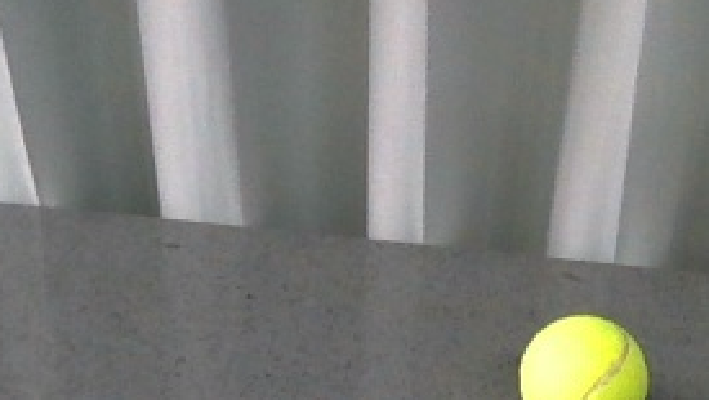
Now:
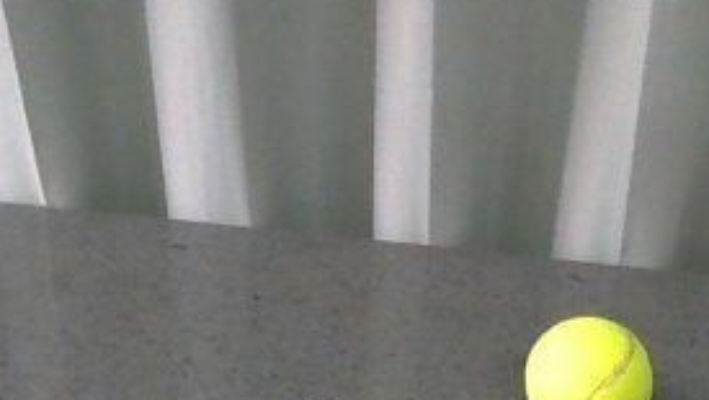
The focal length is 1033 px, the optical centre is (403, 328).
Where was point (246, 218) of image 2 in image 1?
[239, 217]
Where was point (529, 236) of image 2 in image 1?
[524, 234]
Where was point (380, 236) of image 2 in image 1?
[374, 235]
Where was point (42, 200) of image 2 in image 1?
[35, 199]
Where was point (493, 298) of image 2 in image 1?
[488, 297]
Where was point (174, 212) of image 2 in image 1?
[167, 212]
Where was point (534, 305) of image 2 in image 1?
[529, 304]
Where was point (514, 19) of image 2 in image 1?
[508, 17]
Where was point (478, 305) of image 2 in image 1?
[472, 305]
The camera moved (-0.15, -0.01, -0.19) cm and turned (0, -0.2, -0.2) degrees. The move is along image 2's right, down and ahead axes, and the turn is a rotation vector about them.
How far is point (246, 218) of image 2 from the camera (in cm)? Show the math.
Match in image 1: (239, 217)
Lens distortion: small
With the camera's turn undone = (239, 217) rotated by (0, 0.2, 0.2) degrees = (243, 216)
Shift in x = 243 - 246 = -3 px, too small to triangulate
Depth by eye ≈ 75.9 cm
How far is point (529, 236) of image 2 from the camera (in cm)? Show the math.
Match in image 1: (524, 234)
Lens distortion: small
With the camera's turn undone = (524, 234) rotated by (0, 0.2, 0.2) degrees = (528, 234)
Shift in y = 234 - 236 = -2 px, too small to triangulate
Depth by eye ≈ 74.2 cm
